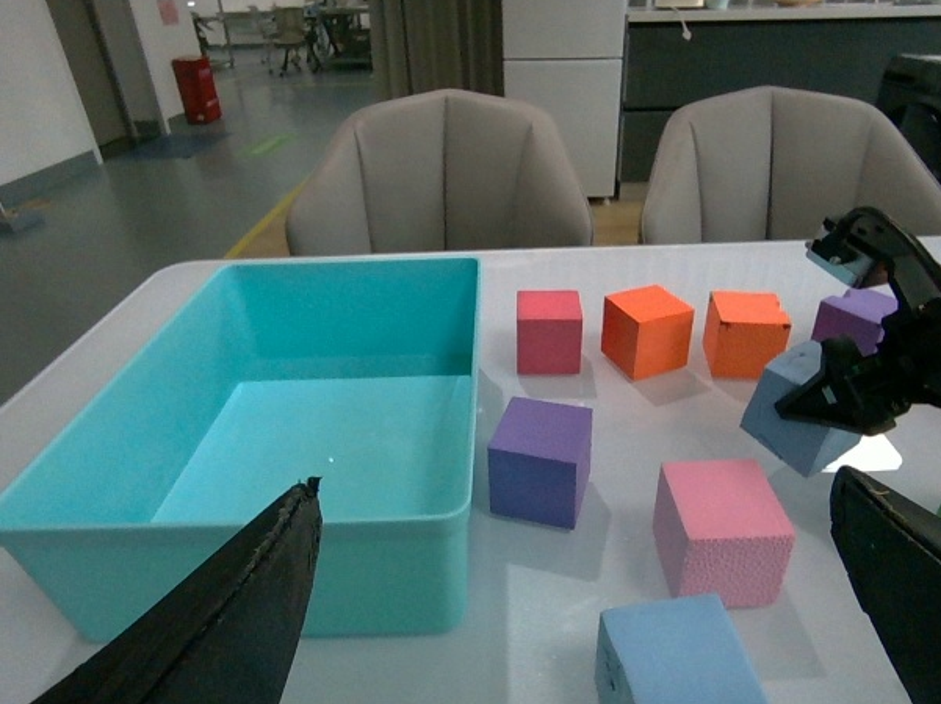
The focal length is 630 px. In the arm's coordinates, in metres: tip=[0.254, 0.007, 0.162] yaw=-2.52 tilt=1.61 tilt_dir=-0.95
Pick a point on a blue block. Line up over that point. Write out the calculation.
Blue block: pixel (669, 653)
Where the gripper would land: below the picture
Gap right in the picture ≈ 0.071 m
Gap up in the picture ≈ 0.097 m
Picture right, in the arm's axes = (cos(yaw), sin(yaw)) = (cos(-2.52), sin(-2.52)) = (-0.813, -0.582)
Picture up, in the arm's axes = (-sin(yaw), cos(yaw)) = (0.582, -0.813)
Move = gap right × picture right + gap up × picture up = 0.071 × (-0.813, -0.582) + 0.097 × (0.582, -0.813) = (-0.001, -0.120) m
Target = tip + move = (0.254, 0.007) + (-0.001, -0.120) = (0.253, -0.113) m
Distance to move = √((-0.001)² + (-0.120)²) = 0.120 m
Lined up already (within 0.02 m)? 0.120 ≥ 0.02, so no
